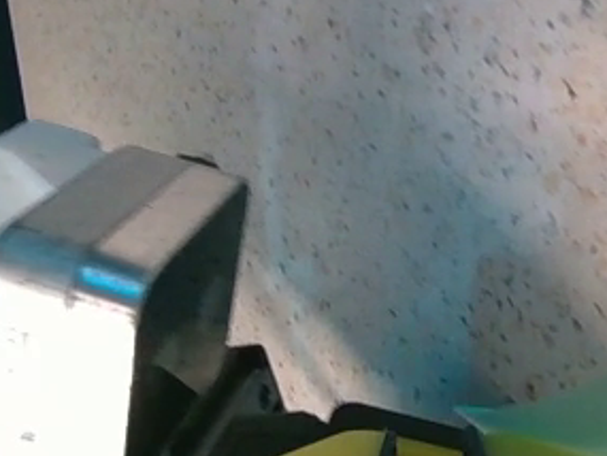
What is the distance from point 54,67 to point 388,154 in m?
0.35

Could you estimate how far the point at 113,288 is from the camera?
0.11 meters

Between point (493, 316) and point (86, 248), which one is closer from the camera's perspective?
point (86, 248)

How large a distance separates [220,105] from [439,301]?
0.12 m

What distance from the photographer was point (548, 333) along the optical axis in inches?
6.50

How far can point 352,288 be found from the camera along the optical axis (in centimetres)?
23.6

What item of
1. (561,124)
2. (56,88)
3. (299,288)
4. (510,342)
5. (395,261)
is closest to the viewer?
(561,124)

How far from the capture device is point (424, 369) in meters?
0.21

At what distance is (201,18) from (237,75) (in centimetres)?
3.0

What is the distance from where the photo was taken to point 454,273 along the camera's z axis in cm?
18.9

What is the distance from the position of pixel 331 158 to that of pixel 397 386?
64mm

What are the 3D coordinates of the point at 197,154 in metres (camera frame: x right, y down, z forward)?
(-0.039, -0.028, 0.321)

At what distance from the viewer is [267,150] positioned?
264 mm

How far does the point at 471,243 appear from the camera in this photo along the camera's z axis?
18.1 centimetres

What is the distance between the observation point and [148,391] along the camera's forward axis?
0.13 metres

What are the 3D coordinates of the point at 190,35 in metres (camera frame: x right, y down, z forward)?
(-0.039, -0.068, 0.298)

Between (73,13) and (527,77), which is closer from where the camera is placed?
(527,77)

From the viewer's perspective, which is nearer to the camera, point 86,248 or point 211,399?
point 86,248

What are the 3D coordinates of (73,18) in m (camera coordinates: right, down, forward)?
(-0.115, -0.107, 0.435)

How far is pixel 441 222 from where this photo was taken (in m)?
0.19

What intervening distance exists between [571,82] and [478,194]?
0.04 meters

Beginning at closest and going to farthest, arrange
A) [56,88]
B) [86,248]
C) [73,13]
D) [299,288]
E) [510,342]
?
[86,248] → [510,342] → [299,288] → [73,13] → [56,88]

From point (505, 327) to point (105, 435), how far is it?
89mm
